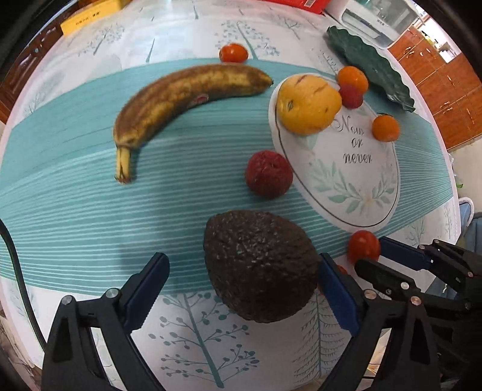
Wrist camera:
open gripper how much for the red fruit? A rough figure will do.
33 mm
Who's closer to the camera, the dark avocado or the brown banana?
The dark avocado
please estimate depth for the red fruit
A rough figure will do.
117 mm
